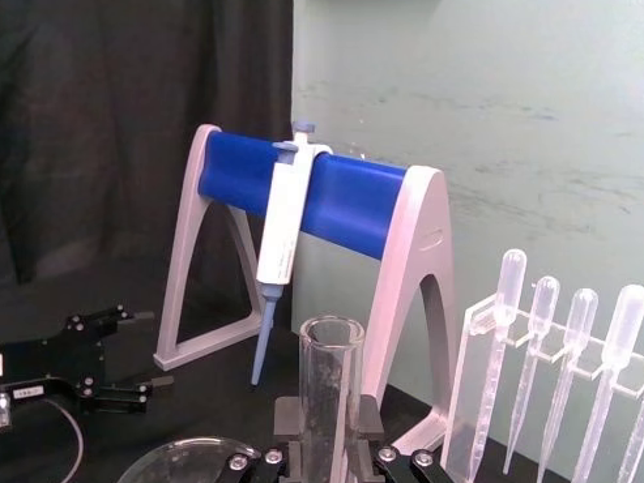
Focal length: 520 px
### Point to a tube. Answer in JSON.
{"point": [329, 379]}

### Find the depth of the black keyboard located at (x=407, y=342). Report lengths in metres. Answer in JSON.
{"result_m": null}

### I need to know which of the spot at (x=107, y=182) and the spot at (x=209, y=346) is farther from the camera. Answer in JSON.
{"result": "spot at (x=107, y=182)"}

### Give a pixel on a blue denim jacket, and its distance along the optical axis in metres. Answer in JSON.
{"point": null, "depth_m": null}

